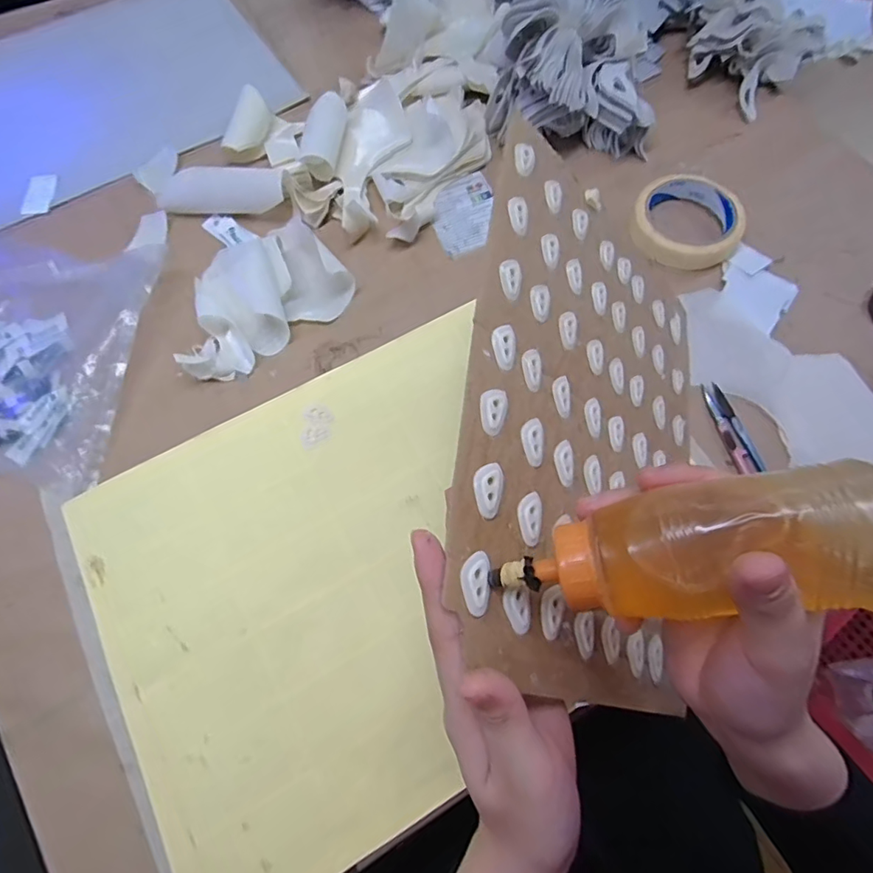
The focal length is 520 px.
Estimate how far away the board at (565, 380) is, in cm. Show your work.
Edge pixels: (534, 129), (526, 696)
True size ≈ 35.2 cm
Size in pixels = √((534 − 526)² + (696 − 129)²) = 567 px
Depth = focal length × true size ÷ size in pixels = 520 × 35.2 ÷ 567 = 32.3 cm
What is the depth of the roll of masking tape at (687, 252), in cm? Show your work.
Edge pixels: (632, 223), (746, 223)
True size ≈ 10.9 cm
Size in pixels = 746 − 632 = 114 px
Depth = focal length × true size ÷ size in pixels = 520 × 10.9 ÷ 114 = 49.7 cm
